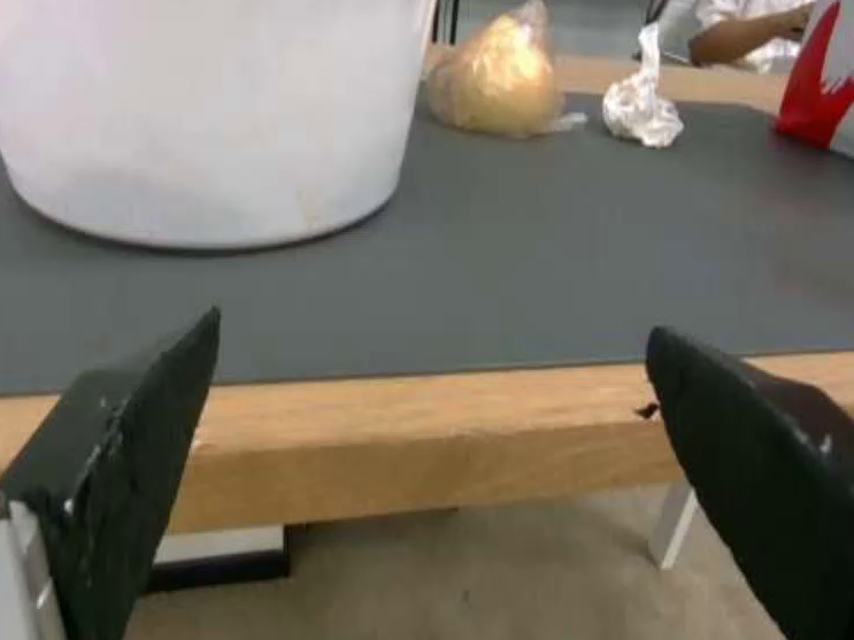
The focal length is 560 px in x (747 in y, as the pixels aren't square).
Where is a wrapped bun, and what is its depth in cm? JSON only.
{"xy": [495, 81], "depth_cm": 38.4}
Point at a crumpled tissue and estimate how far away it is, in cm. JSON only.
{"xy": [643, 106], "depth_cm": 41.9}
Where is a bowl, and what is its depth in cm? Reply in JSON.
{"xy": [194, 79], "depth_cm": 18.4}
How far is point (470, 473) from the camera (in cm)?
16.9
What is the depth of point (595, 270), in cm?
24.5
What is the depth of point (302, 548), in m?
1.196
